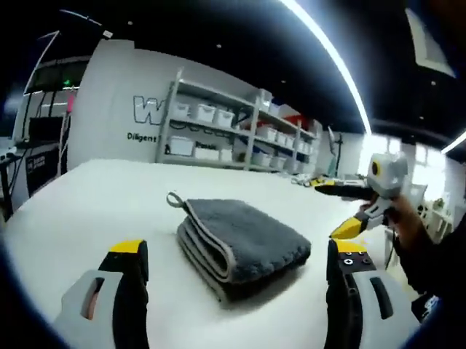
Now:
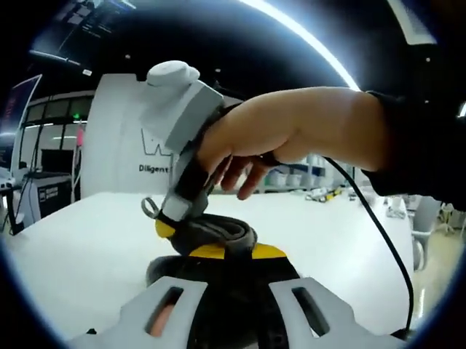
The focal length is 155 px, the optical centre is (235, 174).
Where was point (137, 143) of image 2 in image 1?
[127, 111]
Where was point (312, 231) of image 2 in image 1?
[300, 209]
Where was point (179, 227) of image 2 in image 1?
moved
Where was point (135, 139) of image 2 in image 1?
[126, 106]
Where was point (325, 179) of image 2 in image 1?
[308, 166]
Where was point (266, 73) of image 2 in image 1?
[267, 56]
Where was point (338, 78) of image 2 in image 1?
[338, 74]
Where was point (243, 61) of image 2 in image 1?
[247, 41]
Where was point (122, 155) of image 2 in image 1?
[112, 123]
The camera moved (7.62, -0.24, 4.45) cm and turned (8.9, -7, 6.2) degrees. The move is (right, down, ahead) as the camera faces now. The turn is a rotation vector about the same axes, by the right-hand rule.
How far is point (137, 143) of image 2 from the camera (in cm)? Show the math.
Same point in image 1: (127, 111)
Lens distortion: too large to triangulate
Depth ≈ 219.2 cm
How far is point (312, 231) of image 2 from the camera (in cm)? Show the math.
Same point in image 1: (300, 209)
Lens distortion: too large to triangulate
Depth ≈ 42.5 cm
